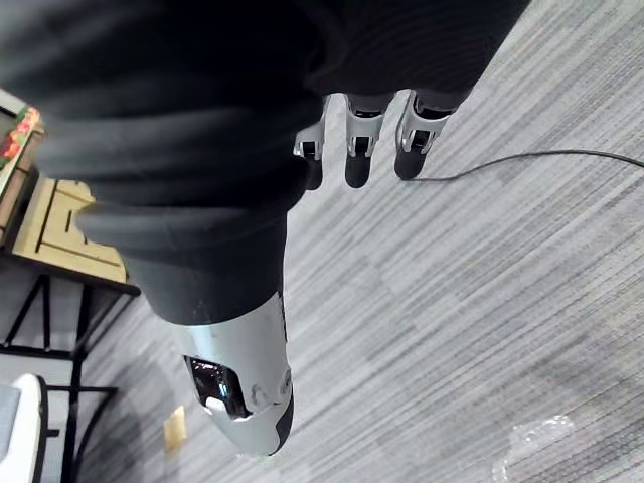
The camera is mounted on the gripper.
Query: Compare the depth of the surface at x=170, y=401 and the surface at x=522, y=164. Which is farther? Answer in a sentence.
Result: Between the surface at x=170, y=401 and the surface at x=522, y=164, the more distant from the lens is the surface at x=170, y=401.
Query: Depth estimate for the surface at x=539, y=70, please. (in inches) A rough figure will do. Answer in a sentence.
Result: From the viewpoint of this photo, the surface at x=539, y=70 is 27 inches away.
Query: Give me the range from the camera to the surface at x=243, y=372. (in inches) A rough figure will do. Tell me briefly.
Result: The depth of the surface at x=243, y=372 is 4 inches.
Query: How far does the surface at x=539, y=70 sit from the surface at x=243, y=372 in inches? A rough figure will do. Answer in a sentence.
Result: Taking depth into account, the surface at x=243, y=372 and the surface at x=539, y=70 are 36 inches apart.
